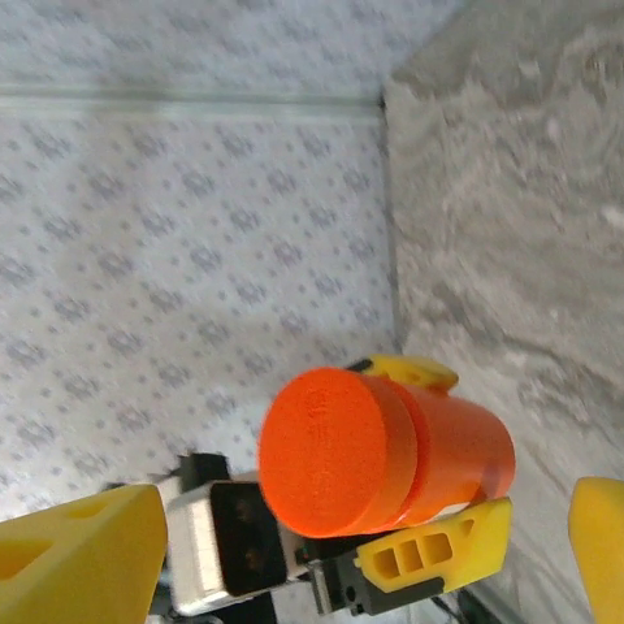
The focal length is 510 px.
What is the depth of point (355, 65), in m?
0.724
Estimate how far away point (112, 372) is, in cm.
75.5
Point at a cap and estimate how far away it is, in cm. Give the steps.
Pixel: (328, 455)
Endpoints: (338, 368), (338, 536)
Apparent size = 536 − 368 = 168 px
Physical size ≈ 4.8 cm
Depth = focal length × physical size ÷ apparent size = 510 × 4.8 ÷ 168 = 14.6 cm
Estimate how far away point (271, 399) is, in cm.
83.7
